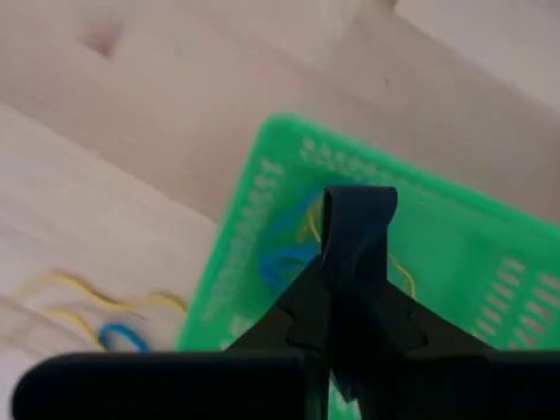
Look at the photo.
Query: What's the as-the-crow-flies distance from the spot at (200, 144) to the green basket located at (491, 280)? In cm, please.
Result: I'd say 16.9 centimeters.
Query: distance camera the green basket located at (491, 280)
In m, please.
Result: 0.193 meters, roughly.
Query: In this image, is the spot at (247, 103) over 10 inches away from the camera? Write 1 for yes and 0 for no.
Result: 0
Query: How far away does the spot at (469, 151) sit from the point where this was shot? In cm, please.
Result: Around 19.0 centimeters.
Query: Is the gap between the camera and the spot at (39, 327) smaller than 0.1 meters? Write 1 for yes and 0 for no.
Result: 0
